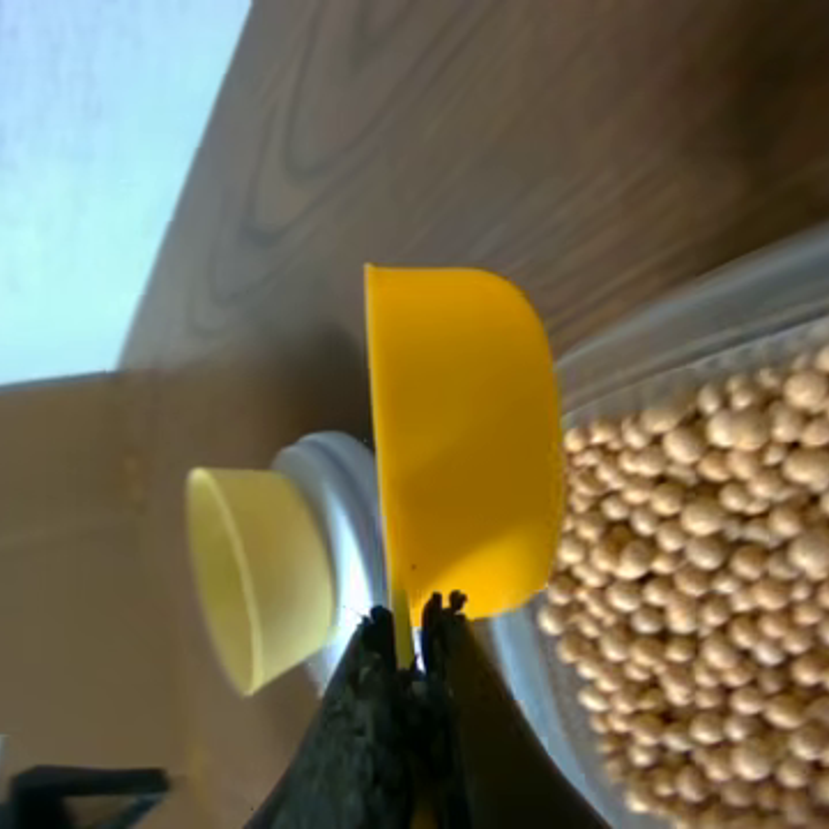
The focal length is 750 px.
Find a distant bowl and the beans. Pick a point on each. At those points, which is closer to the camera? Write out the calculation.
Distant bowl: at (249, 574), depth ≈ 33.9 cm
Beans: at (816, 574), depth ≈ 13.9 cm
Comparison: 13.9 < 33.9
Closer to the camera: beans
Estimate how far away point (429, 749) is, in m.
0.067
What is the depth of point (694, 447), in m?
0.150
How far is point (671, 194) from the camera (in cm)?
20.8
